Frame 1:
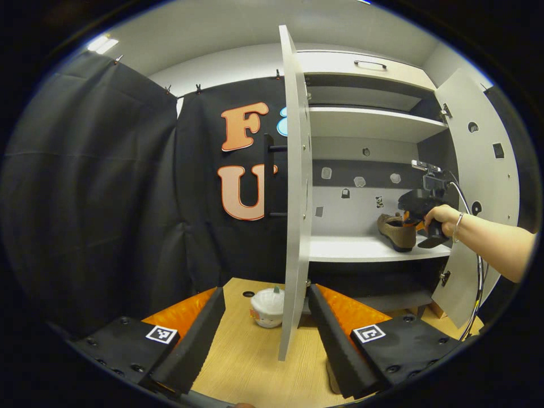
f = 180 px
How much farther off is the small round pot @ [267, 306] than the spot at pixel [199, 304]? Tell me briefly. That's about 38.2 centimeters.
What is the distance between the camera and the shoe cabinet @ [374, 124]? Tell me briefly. About 52.0 centimeters.
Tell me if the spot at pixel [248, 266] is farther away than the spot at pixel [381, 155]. yes
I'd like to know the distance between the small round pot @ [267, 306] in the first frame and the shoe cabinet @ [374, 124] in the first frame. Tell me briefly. About 79.7 centimeters, straight-line.
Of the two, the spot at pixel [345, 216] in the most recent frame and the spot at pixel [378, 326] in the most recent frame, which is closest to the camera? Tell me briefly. The spot at pixel [378, 326] in the most recent frame, it seems.
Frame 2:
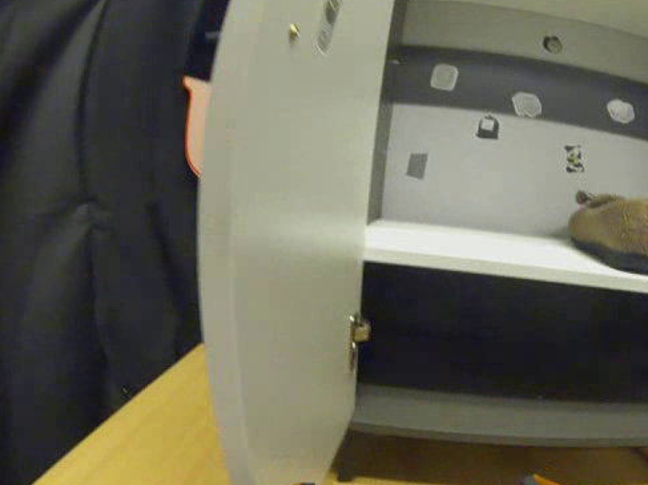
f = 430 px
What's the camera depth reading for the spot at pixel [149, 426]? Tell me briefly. I'd estimate 59.2 centimeters.
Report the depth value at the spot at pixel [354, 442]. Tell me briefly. I'd say 49.3 centimeters.
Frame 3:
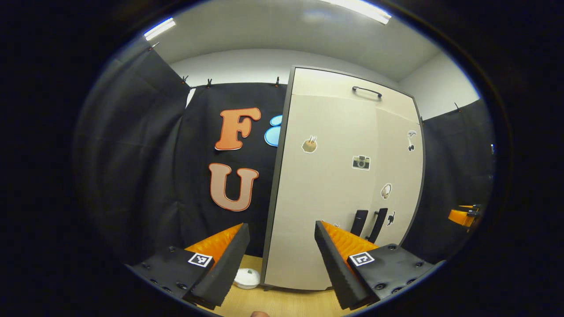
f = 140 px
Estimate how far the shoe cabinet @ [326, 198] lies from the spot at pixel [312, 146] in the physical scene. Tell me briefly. Around 17.2 centimeters, point to point.
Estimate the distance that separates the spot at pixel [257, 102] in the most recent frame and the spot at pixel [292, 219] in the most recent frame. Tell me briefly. About 87.6 centimeters.
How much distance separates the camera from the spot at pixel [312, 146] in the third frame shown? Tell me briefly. It's about 39.4 centimeters away.
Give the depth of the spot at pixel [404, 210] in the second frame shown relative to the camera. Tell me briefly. The spot at pixel [404, 210] in the second frame shown sits about 70.1 centimeters away.
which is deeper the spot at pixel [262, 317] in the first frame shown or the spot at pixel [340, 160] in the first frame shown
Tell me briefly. It's the spot at pixel [340, 160] in the first frame shown.
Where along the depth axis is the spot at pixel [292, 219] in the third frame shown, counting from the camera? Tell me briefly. It's about 37.7 centimeters away.
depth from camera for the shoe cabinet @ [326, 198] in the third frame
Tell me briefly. I'd estimate 37.1 centimeters.
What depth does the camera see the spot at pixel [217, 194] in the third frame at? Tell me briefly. Looks like 82.0 centimeters.
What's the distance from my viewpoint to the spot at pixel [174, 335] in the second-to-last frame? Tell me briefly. 105.4 centimeters or so.
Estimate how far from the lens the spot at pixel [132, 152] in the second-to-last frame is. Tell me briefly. That's 95.3 centimeters.
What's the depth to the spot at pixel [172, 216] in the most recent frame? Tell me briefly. Its depth is about 65.2 centimeters.
